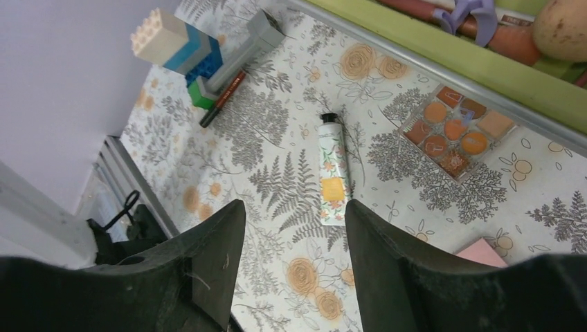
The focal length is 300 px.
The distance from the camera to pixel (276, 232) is 35.1 centimeters.
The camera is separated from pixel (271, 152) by 36.7 centimeters.
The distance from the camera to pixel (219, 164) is 41.8 centimeters.
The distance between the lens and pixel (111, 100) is 58.8 centimeters.
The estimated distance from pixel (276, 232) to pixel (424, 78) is 22.5 centimeters.
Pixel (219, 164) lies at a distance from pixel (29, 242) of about 21.4 centimeters.
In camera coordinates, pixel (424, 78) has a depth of 27.3 centimeters.
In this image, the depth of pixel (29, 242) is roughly 27.5 centimeters.
